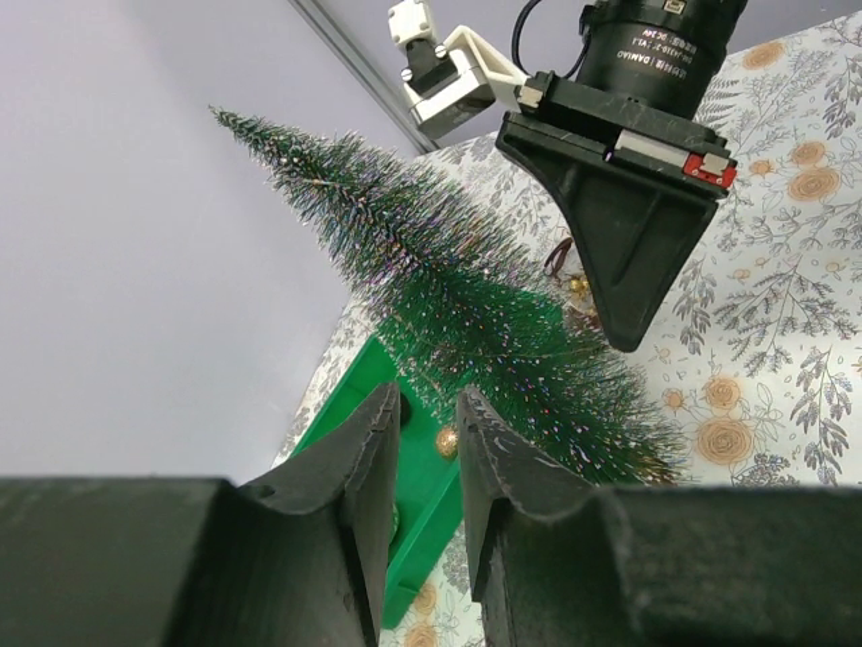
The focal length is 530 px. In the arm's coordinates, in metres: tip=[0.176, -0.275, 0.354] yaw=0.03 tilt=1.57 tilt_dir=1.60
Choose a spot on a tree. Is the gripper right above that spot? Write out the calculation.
Tree: pixel (465, 310)
Going straight down, the gripper lands at: (728, 617)
Error right in the image ≈ -0.036 m
Error up in the image ≈ 0.110 m
Image right, in the arm's axes = (cos(yaw), sin(yaw)) = (cos(0.03), sin(0.03)) = (1.000, 0.030)
Image up, in the arm's axes = (-sin(yaw), cos(yaw)) = (-0.030, 1.000)
Move = error right * image right + error up * image up = -0.036 * (1.000, 0.030) + 0.110 * (-0.030, 1.000) = (-0.039, 0.109) m
Goal = tip + move = (0.176, -0.275) + (-0.039, 0.109) = (0.137, -0.166) m
Distance to move = sqrt((-0.039)^2 + 0.109^2) = 0.116 m
Lined up (within 0.02 m)? 0.116 >= 0.02, so no
